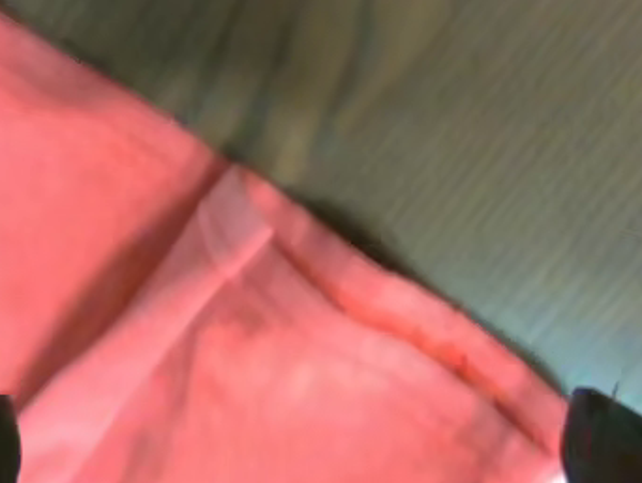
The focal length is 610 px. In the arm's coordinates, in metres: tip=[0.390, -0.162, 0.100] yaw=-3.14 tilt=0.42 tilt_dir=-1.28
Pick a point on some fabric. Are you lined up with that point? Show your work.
Fabric: pixel (14, 247)
Going straight down, the gripper lands at: (327, 316)
Error right in the image ≈ -0.112 m
Error up in the image ≈ 0.021 m
Image right, in the arm's axes = (cos(yaw), sin(yaw)) = (cos(-3.14), sin(-3.14)) = (-1.000, -0.002)
Image up, in the arm's axes = (-sin(yaw), cos(yaw)) = (0.002, -1.000)
Move = error right × image right + error up × image up = -0.112 × (-1.000, -0.002) + 0.021 × (0.002, -1.000) = (0.112, -0.021) m
New position = tip + move = (0.390, -0.162) + (0.112, -0.021) = (0.502, -0.183) m
Length of the move = √(0.112² + (-0.021)²) = 0.114 m
Lined up (within 0.02 m)? 0.114 ≥ 0.02, so no
